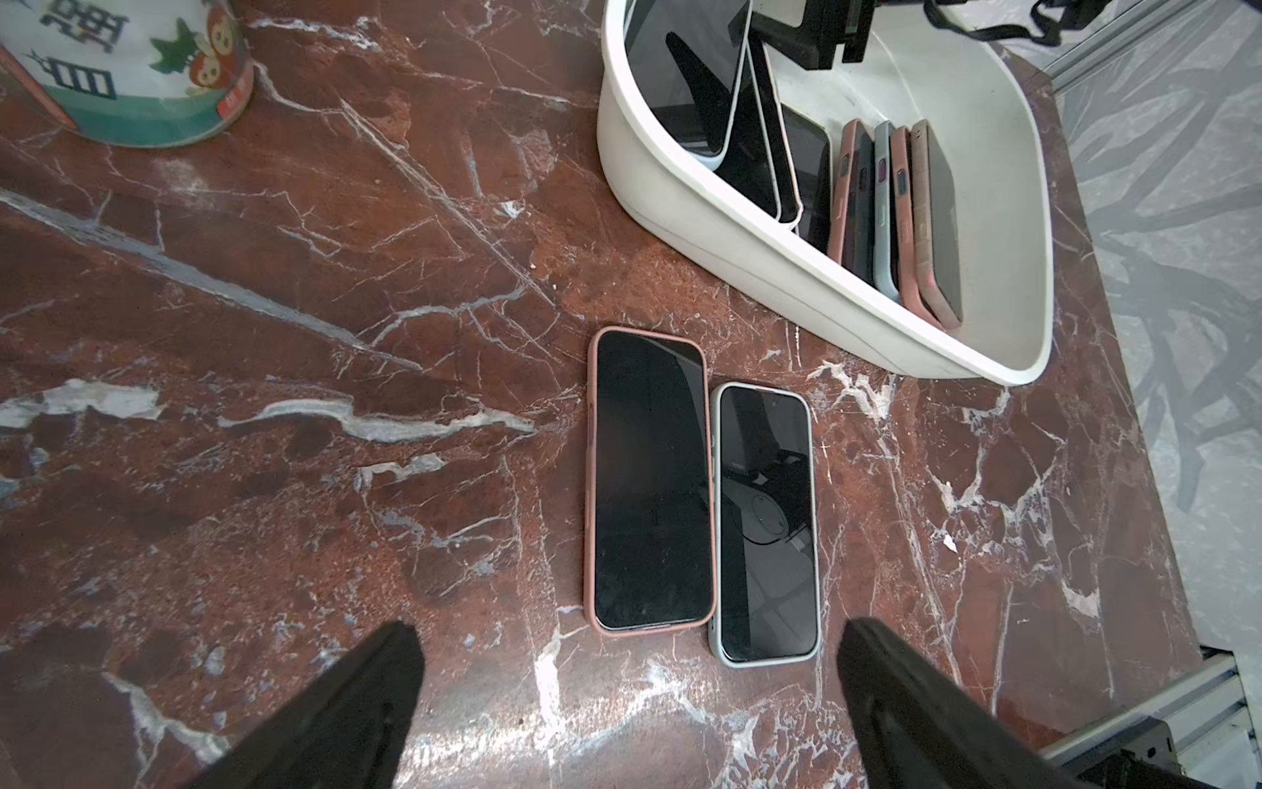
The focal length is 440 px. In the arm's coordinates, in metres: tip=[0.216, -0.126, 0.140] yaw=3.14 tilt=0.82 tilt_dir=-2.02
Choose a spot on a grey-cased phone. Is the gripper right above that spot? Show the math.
Grey-cased phone: at (766, 520)
Where the gripper would land: (513, 573)
Error right in the image ≈ 0.145 m
Error up in the image ≈ 0.021 m
Image right, in the arm's axes = (cos(yaw), sin(yaw)) = (cos(3.14), sin(3.14)) = (-1.000, 0.002)
Image up, in the arm's axes = (-sin(yaw), cos(yaw)) = (-0.002, -1.000)
Move = error right × image right + error up × image up = 0.145 × (-1.000, 0.002) + 0.021 × (-0.002, -1.000) = (-0.145, -0.021) m
Target = tip + move = (0.216, -0.126) + (-0.145, -0.021) = (0.071, -0.147) m
Length of the move = √((-0.145)² + (-0.021)²) = 0.147 m
Lined up (within 0.02 m)? 0.147 ≥ 0.02, so no
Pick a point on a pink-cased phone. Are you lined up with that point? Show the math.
Pink-cased phone: at (649, 478)
Where the gripper would land: (513, 573)
Error right in the image ≈ 0.068 m
Error up in the image ≈ 0.042 m
Image right, in the arm's axes = (cos(yaw), sin(yaw)) = (cos(3.14), sin(3.14)) = (-1.000, 0.002)
Image up, in the arm's axes = (-sin(yaw), cos(yaw)) = (-0.002, -1.000)
Move = error right × image right + error up × image up = 0.068 × (-1.000, 0.002) + 0.042 × (-0.002, -1.000) = (-0.068, -0.042) m
Target = tip + move = (0.216, -0.126) + (-0.068, -0.042) = (0.148, -0.168) m
Length of the move = √((-0.068)² + (-0.042)²) = 0.080 m
Lined up (within 0.02 m)? 0.080 ≥ 0.02, so no
